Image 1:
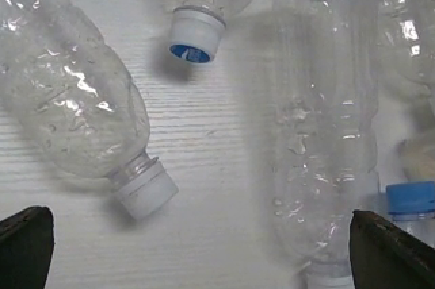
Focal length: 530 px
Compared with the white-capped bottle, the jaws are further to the left in the image.
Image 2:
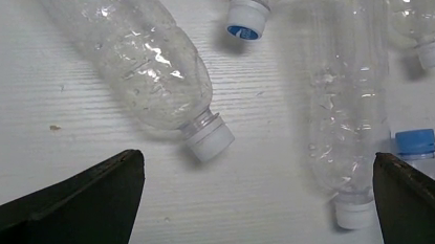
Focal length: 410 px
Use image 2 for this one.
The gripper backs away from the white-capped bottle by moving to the left.
